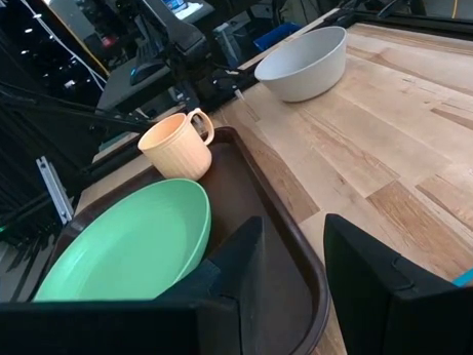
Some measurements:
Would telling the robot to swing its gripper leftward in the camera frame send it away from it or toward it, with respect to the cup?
Toward it
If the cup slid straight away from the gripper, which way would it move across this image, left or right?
Left
